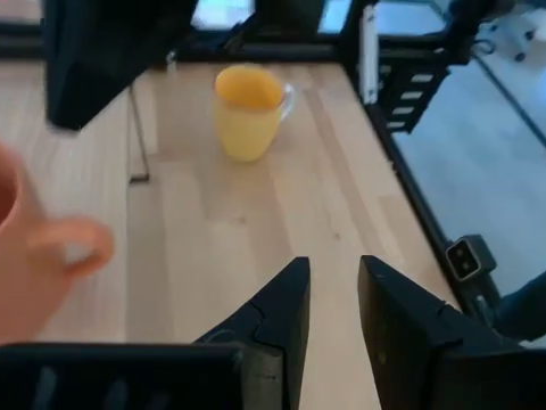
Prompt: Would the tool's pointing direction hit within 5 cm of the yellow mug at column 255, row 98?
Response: No

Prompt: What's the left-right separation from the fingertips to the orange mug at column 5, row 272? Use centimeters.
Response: left: 14.8

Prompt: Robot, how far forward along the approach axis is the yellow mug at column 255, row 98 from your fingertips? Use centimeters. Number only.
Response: 40.2

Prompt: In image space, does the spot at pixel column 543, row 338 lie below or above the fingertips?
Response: Below

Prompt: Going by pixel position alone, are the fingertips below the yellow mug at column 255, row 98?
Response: Yes

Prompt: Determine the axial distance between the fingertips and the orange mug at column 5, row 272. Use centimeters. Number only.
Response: 5.2

